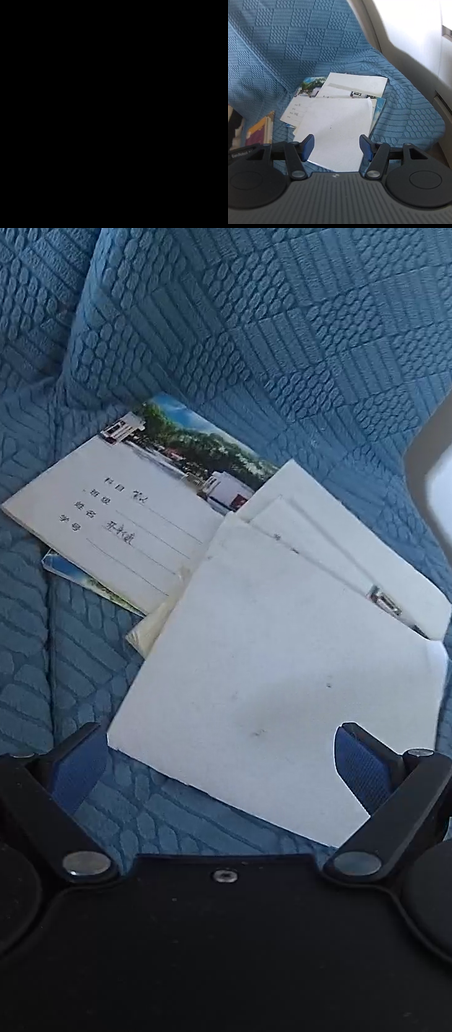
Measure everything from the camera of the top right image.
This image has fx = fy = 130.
(1) How far from the point at (437, 53) is the seat at (410, 104)? Tell me briefly.
Solution: Close to 15.4 cm.
(2) Judging by depth only, is the seat at (410, 104) nearer to the viewer than the point at (283, 18)? Return a boolean.
Solution: True
(3) Can you tell if the point at (250, 187) is more than 7.3 cm away from the camera? Return a boolean.
Solution: False
